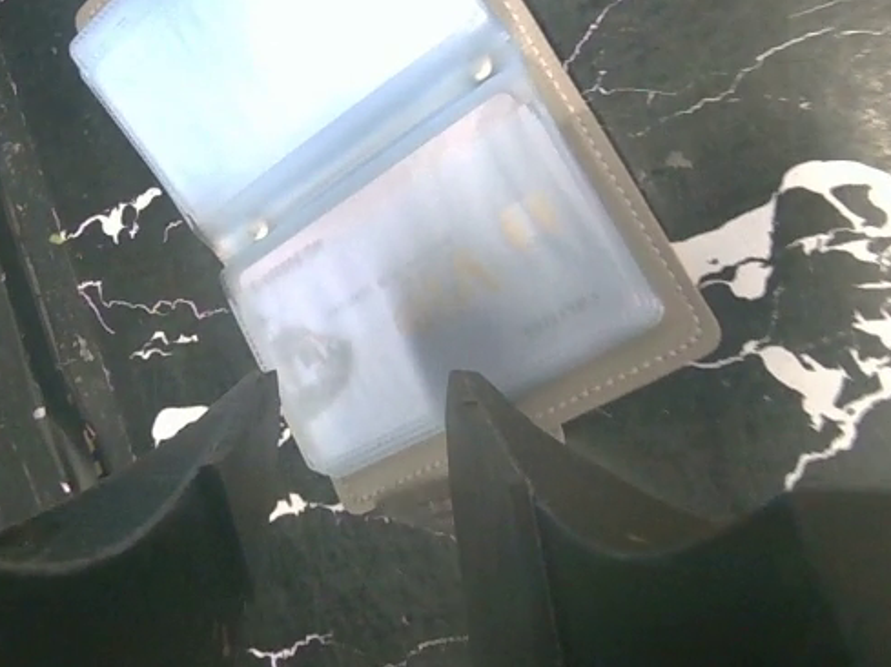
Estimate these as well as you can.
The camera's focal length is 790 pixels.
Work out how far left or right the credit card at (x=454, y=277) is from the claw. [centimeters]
right 2.1 cm
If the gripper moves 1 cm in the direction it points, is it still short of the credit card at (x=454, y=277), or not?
yes
